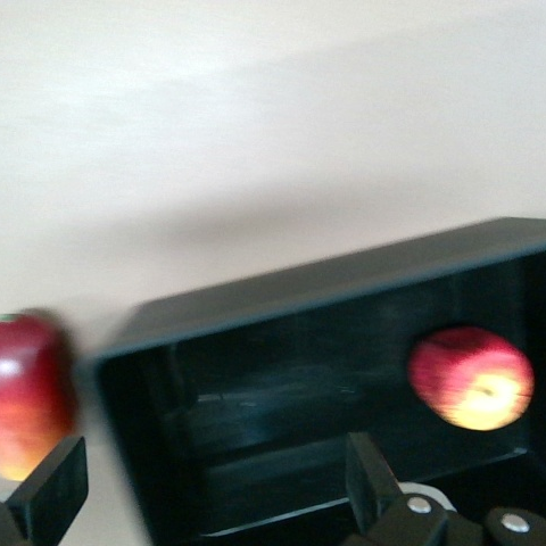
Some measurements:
(1) Starting at the middle of the photo, does the path to the apple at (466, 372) head away from or towards the left border?
Solution: away from
(2) Which half of the picture (left or right) would you mask so that the apple disappears?
Solution: right
